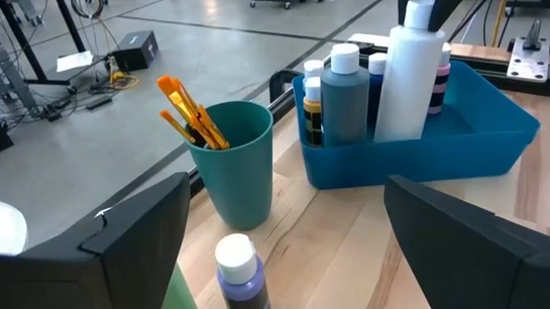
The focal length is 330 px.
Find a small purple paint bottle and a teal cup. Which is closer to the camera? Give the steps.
Small purple paint bottle: at (240, 268), depth ≈ 21.2 cm
Teal cup: at (236, 168), depth ≈ 29.0 cm
Depths: 21.2 < 29.0
Closer: small purple paint bottle
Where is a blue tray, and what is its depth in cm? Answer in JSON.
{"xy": [478, 135], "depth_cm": 33.6}
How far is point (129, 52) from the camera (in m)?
2.948
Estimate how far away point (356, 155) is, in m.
0.352
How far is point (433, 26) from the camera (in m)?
0.293
